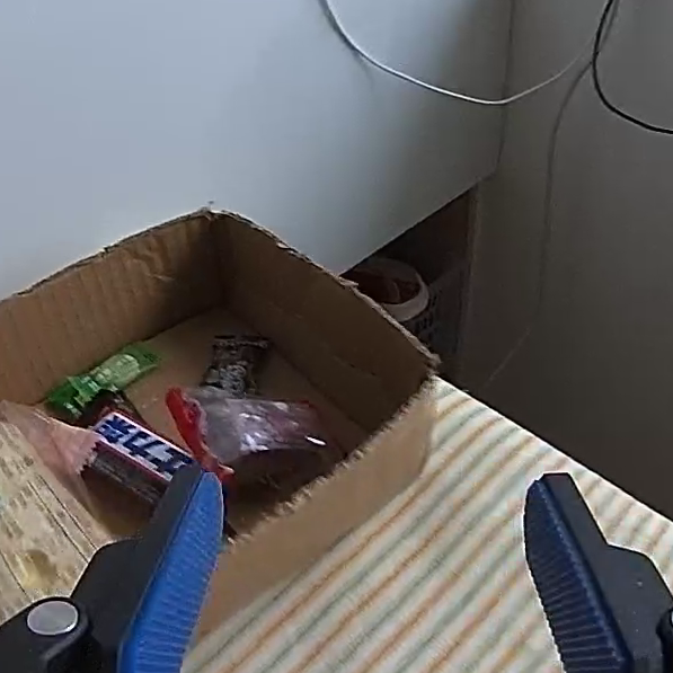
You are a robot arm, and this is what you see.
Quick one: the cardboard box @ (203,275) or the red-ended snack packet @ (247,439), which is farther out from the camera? cardboard box
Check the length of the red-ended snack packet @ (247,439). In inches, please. 2.4
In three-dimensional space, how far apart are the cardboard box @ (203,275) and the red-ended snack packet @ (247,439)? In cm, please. 13.7
